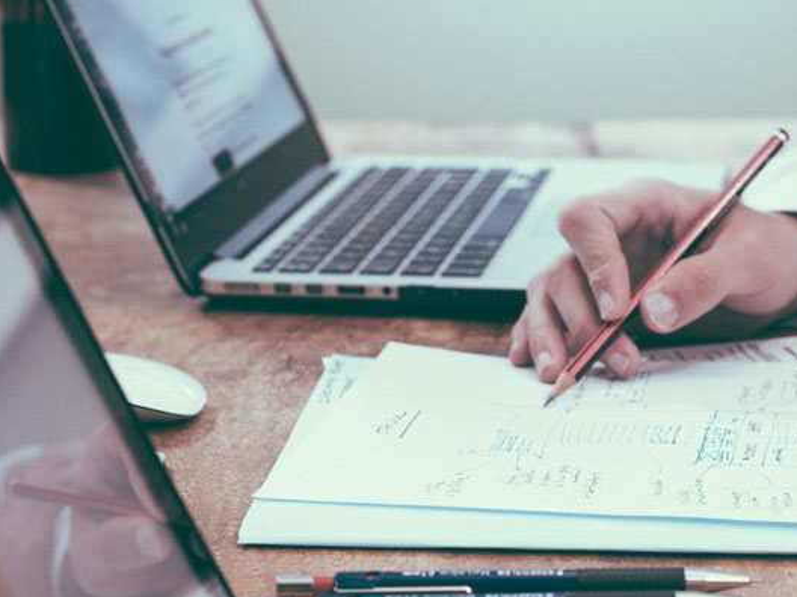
what is distance between the handwritten note seen at (690, 434) and the laptop keyboard seen at (409, 223) Answer: Somewhere around 232 millimetres.
Depth to the handwritten note seen at (690, 434), please. Answer: About 468 millimetres from the camera.
